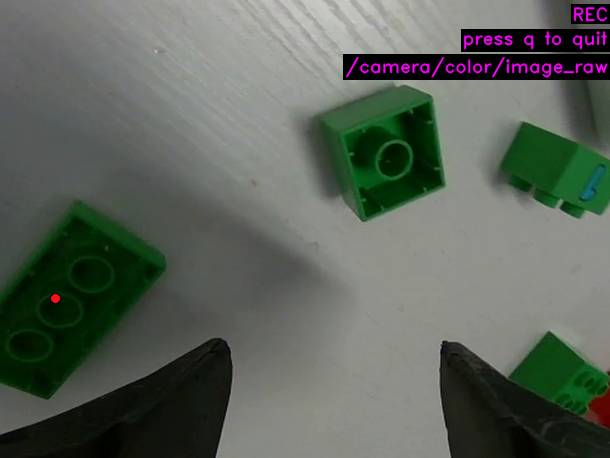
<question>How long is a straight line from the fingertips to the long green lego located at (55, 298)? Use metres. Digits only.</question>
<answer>0.087</answer>
